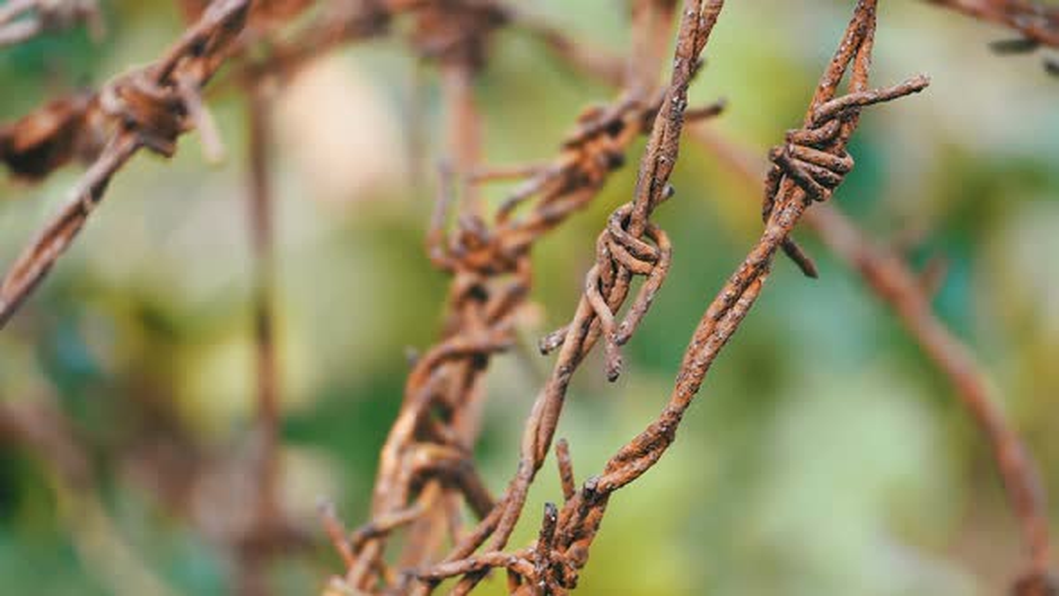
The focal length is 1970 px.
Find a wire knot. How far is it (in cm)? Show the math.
Position in the image: (616, 279)
Endpoints: (607, 377), (648, 221)
Span in pixels = √((648 - 607)² + (377 - 221)²) = 161 px
True span ≈ 3.2 cm
Depth = focal length × true span / span in pixels = 1970 × 3.2 / 161 = 39.2 cm
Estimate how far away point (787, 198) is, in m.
0.389
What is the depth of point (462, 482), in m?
0.480
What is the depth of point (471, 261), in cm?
51.6
